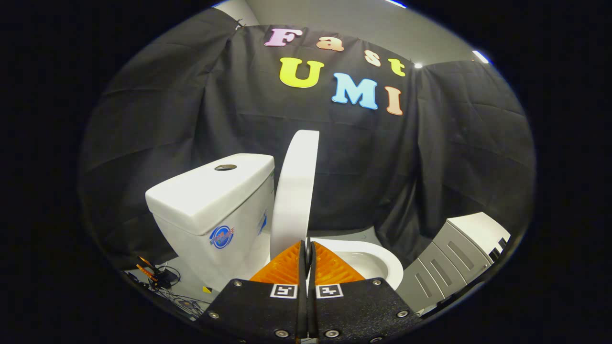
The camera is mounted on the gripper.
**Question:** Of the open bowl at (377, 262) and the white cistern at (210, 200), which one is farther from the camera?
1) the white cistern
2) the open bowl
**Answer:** 2)

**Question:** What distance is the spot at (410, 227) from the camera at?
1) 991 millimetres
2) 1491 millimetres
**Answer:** 1)

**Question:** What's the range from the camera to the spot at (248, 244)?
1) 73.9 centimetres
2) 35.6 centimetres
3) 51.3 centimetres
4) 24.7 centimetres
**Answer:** 4)

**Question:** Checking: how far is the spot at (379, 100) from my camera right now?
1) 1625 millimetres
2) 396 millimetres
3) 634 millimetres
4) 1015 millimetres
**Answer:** 4)

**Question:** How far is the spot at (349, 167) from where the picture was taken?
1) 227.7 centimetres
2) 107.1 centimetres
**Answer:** 2)

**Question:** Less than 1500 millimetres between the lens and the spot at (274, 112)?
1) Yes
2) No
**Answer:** 1)

